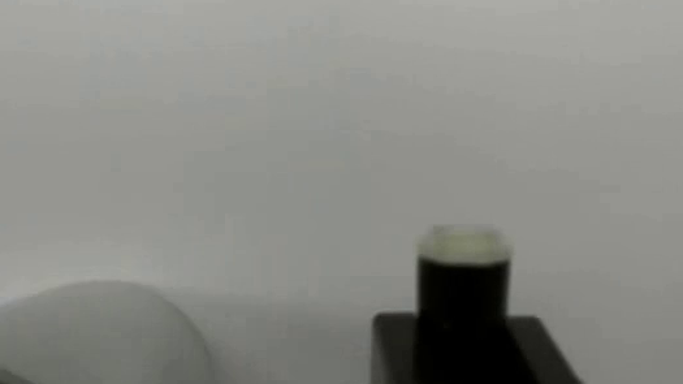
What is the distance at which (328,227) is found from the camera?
11.30 inches

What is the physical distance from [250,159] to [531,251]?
88mm

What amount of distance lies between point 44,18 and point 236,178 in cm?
7.3

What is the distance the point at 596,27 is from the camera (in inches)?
11.13

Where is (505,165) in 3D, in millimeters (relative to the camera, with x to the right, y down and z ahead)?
(48, -7, 286)

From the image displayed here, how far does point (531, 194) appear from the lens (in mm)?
287

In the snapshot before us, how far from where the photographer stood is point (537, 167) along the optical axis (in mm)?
286

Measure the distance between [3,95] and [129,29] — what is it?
0.043 m

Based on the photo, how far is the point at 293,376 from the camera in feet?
0.953

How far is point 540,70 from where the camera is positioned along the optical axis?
0.284 meters

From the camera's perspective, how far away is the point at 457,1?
282 millimetres

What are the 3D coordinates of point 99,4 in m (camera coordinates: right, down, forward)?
(-0.071, -0.054, 0.281)

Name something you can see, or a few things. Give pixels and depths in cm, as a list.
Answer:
- cup (106, 344): 21.0 cm

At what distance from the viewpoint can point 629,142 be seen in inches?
11.26

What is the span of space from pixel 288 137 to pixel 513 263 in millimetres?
77
